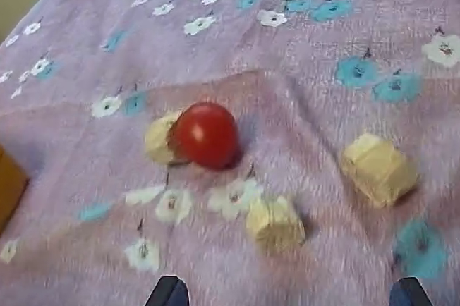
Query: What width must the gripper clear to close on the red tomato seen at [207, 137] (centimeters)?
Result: 3
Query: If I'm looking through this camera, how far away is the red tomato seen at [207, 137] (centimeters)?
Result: 19
